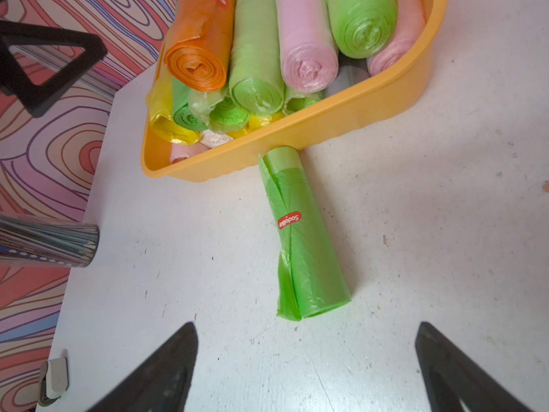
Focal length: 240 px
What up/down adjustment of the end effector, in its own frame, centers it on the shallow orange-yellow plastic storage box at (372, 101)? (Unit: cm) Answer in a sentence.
For the arm to point straight at the shallow orange-yellow plastic storage box at (372, 101), its up/down shift in the gripper's own frame is 7.2 cm up.
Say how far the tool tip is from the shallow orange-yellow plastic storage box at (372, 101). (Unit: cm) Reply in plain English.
Distance from the fingertips to the shallow orange-yellow plastic storage box: 15.4 cm.
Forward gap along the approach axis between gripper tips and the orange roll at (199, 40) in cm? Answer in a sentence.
Only counting the approach direction, the orange roll at (199, 40) is forward of the fingertip plane by 15.7 cm.
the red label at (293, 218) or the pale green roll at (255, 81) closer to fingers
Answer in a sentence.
Of the red label at (293, 218) and the pale green roll at (255, 81), the one with less distance to the fingertips is the red label.
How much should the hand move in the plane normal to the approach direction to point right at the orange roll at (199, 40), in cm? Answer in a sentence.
The alignment correction needed for the orange roll at (199, 40) in the gripper's frame is 8.6 cm to the left and 11.1 cm up.
